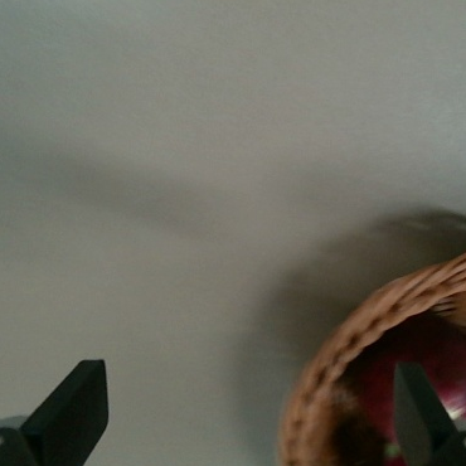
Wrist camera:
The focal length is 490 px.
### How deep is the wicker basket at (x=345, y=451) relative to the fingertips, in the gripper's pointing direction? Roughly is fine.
135mm

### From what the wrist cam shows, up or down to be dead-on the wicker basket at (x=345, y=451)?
down

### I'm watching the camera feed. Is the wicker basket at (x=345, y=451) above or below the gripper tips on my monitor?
below

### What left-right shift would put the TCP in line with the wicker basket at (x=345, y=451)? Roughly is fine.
right 51mm

